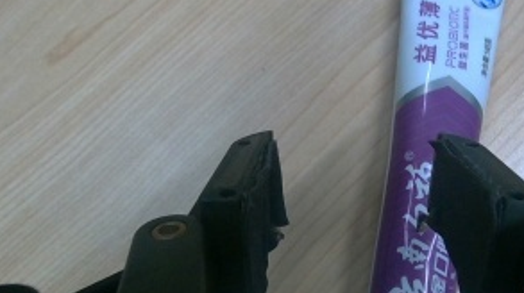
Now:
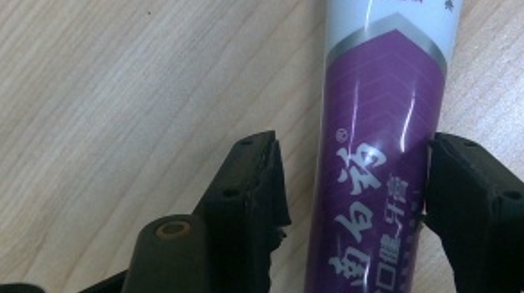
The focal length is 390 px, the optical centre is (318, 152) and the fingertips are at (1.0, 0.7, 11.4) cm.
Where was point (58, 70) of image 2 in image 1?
[190, 105]
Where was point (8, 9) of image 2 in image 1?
[161, 61]
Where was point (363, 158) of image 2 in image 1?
[425, 172]
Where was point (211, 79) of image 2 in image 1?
[304, 118]
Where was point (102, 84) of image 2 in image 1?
[222, 116]
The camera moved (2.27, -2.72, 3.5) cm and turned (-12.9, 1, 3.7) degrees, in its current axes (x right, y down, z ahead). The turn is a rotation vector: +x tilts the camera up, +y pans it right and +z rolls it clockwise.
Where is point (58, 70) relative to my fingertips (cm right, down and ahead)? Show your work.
In image 1: (190, 105)
Lens distortion: small
With the camera's turn undone = (190, 105) rotated by (12.9, -1, -3.7) degrees = (170, 21)
Parallax in x = 170 - 58 = 112 px
Pixels from centre = 170 - 318 = -148 px
Depth = (focal length * move right - pixels from centre * move ahead) / parallax = (390 * 2.27 - (-148) * 3.5) / 112 = (885.3 - (-518)) / 112 = 1403.3 / 112 = 12.5 cm
Right of the camera = (x - centre x) * depth / focal length = (58 - 318) * 12.5 / 390 = -8.3 cm
Down from the camera = (y - centre y) * depth / focal length = (70 - 152) * 12.5 / 390 = -2.6 cm
From the fingertips = (right, down, depth) - fingertips = (-8.3, -2.6, 12.5) - (1.0, 0.7, 11.4) = (-9.3, -3.3, 1.1) cm
If I closed now, would that point be between the fingertips? no
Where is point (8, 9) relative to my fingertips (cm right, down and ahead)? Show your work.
In image 1: (161, 61)
Lens distortion: small
With the camera's turn undone = (161, 61) rotated by (12.9, -1, -3.7) degrees = (131, -28)
Parallax in x = 131 - 8 = 123 px
Pixels from centre = 131 - 318 = -187 px
Depth = (focal length * move right - pixels from centre * move ahead) / parallax = (390 * 2.27 - (-187) * 3.5) / 123 = (885.3 - (-654.5)) / 123 = 1539.8 / 123 = 12.5 cm
Right of the camera ~ -10.1 cm
Down from the camera ~ -4.6 cm
From the fingertips = (right, down, depth) - fingertips = (-10.1, -4.6, 12.5) - (1.0, 0.7, 11.4) = (-11.1, -5.3, 1.1) cm
If I closed now, would that point be between the fingertips? no
